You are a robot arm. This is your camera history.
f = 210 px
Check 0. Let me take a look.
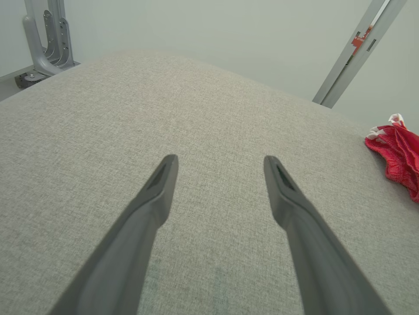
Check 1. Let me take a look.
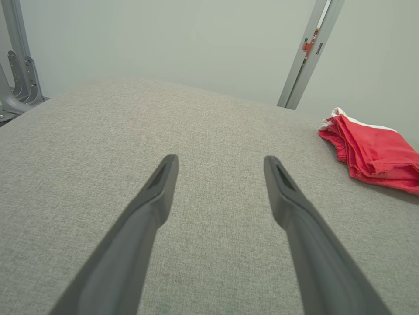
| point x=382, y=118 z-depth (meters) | 0.781 |
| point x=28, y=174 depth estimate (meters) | 0.219 |
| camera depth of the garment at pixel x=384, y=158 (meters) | 0.283 |
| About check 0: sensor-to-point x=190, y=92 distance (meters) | 0.321 |
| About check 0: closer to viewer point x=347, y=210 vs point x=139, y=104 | point x=347, y=210 |
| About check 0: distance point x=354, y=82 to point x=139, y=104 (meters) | 0.704 |
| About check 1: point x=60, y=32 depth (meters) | 0.730 |
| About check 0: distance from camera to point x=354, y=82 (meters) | 0.660 |
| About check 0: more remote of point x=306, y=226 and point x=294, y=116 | point x=294, y=116 |
